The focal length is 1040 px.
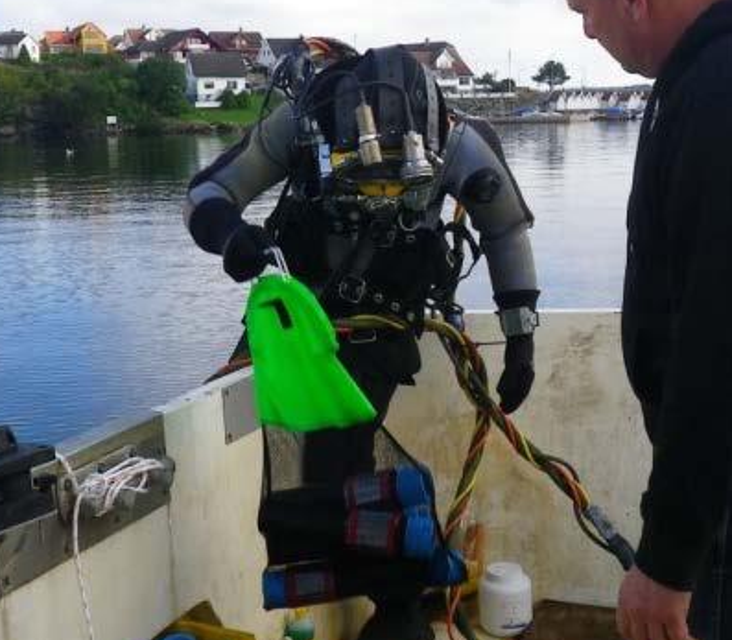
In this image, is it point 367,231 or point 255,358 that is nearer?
point 255,358

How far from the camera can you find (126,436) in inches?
82.0

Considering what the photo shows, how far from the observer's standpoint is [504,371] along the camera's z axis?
294 cm

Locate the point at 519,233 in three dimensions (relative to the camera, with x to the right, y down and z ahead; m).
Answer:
(0.43, -0.25, 2.94)

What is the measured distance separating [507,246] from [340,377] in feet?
3.08

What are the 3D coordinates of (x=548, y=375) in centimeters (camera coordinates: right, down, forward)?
(54, 16, 311)

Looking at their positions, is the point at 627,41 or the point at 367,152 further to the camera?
the point at 367,152

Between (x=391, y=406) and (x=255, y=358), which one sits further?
(x=391, y=406)

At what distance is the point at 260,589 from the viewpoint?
261 centimetres

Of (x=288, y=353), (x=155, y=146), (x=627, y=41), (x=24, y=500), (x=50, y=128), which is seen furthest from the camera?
(x=50, y=128)

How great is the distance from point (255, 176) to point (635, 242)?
1592mm

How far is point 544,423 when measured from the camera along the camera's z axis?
313 cm

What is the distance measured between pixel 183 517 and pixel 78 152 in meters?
50.4

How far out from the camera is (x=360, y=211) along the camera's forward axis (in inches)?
106

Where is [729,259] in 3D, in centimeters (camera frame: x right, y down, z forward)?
(43, -7, 122)

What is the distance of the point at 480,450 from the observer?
2.74m

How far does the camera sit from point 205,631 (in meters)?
2.29

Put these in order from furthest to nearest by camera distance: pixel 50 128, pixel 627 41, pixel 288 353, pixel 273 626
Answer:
pixel 50 128 > pixel 273 626 > pixel 288 353 > pixel 627 41

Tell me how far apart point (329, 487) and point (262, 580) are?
0.25 m

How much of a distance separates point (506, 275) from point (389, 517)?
2.90ft

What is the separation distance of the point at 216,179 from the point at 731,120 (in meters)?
1.86

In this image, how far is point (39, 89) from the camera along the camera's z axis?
69478 millimetres

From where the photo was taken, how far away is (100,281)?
579 inches
